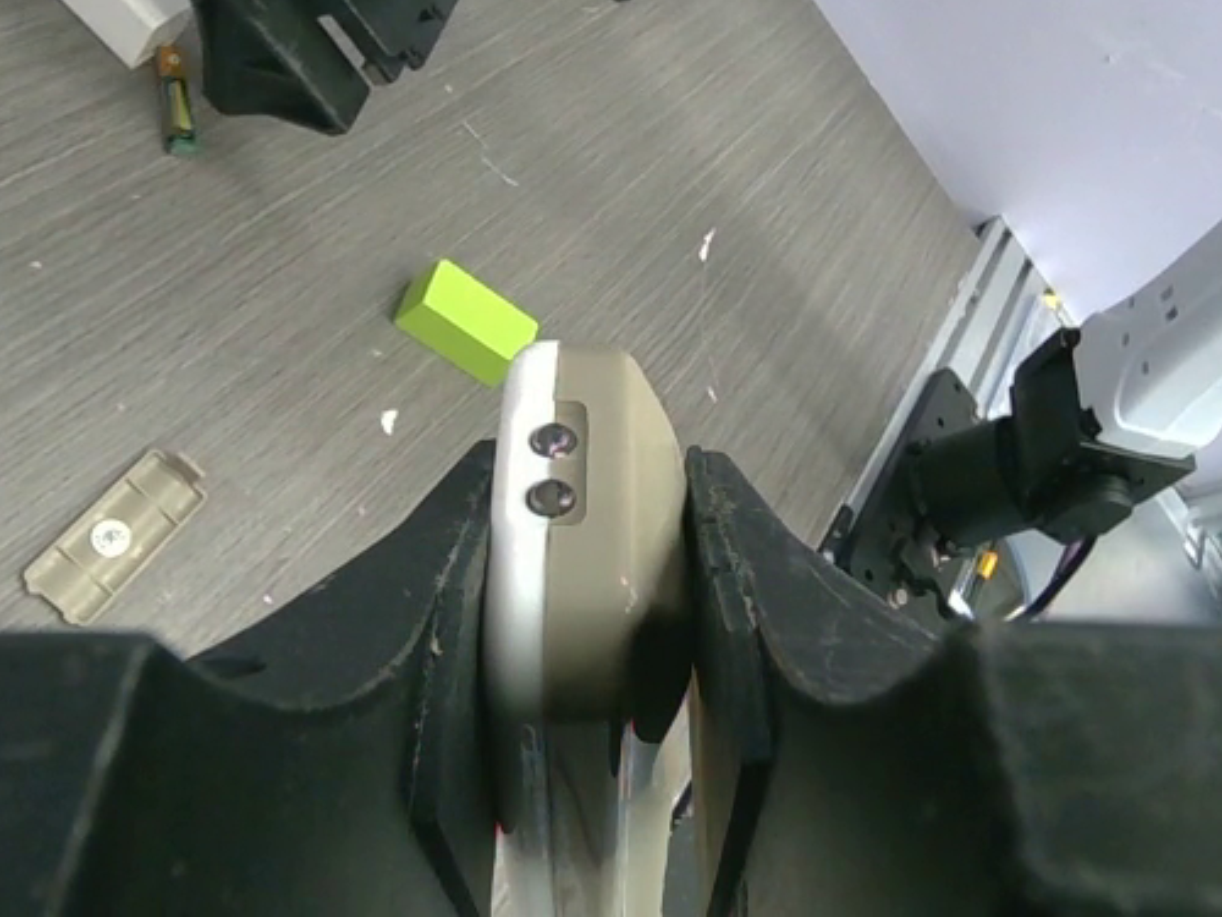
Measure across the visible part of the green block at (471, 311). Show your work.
Physical size ~ 3.4 cm
Edge pixels: (441, 356), (490, 286)
Size in pixels = sqrt((490 - 441)**2 + (356 - 286)**2) = 85 px
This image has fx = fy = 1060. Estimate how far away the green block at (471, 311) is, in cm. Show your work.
Distance = focal length * physical size / size in pixels = 1060 * 3.4 / 85 = 42.4 cm
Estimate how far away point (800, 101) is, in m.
0.701
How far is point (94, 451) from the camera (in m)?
0.328
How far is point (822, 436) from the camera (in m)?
0.577
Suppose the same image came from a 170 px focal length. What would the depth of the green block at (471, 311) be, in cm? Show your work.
Distance = focal length * physical size / size in pixels = 170 * 3.4 / 85 = 6.8 cm
